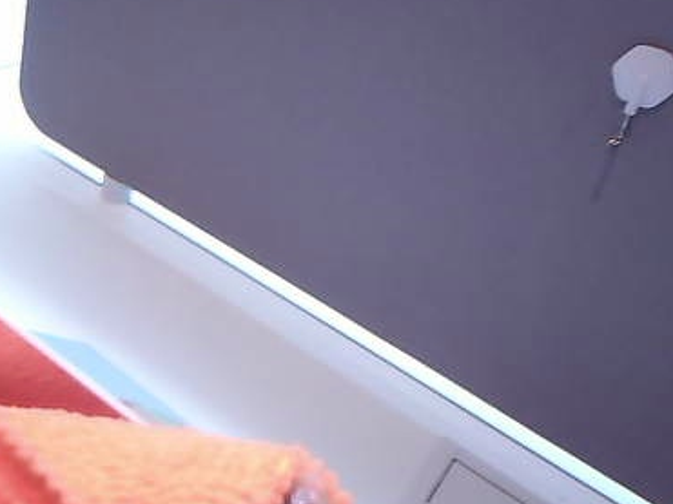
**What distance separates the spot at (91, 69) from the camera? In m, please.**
0.583 m

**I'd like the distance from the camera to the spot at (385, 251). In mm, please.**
520 mm

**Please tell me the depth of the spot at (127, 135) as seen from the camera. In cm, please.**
59.1 cm

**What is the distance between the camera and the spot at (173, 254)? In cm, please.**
60.1 cm

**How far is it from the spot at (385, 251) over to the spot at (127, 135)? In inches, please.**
8.4 in

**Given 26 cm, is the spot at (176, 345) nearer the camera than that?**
no

